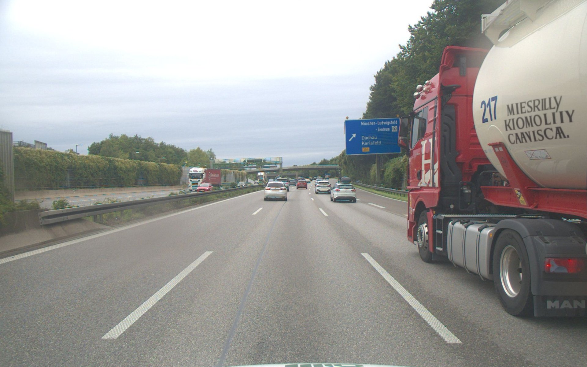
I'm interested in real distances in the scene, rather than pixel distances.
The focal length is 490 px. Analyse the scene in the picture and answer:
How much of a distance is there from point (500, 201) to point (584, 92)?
12.0ft

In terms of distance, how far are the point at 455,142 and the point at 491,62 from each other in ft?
4.72

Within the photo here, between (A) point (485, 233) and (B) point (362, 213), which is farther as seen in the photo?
(B) point (362, 213)

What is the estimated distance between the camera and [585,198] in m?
5.39

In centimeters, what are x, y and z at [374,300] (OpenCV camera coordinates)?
(100, 152, 654)

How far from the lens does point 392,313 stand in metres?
5.88

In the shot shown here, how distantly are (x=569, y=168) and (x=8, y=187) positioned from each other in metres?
12.2

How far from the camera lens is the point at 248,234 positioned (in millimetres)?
14587

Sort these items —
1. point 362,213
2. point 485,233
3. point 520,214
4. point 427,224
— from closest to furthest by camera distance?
1. point 485,233
2. point 520,214
3. point 427,224
4. point 362,213

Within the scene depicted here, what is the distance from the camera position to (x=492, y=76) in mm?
8213

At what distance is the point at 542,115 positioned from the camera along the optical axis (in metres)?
5.32

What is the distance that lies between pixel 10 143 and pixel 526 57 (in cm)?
1205

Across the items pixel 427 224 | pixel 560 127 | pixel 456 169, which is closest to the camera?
pixel 560 127

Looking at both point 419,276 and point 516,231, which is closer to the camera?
point 516,231

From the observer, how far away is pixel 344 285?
7.41 meters

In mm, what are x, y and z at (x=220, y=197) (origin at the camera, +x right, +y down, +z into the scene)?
(-6559, 1338, 41782)

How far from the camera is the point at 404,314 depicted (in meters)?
5.90

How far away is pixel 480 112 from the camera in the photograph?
8131 millimetres

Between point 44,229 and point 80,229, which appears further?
point 80,229

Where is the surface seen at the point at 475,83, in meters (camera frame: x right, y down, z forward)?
(2.93, -1.53, 8.16)

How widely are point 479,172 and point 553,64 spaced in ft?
10.6

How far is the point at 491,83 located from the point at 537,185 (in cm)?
201

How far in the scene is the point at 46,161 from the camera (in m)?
53.0
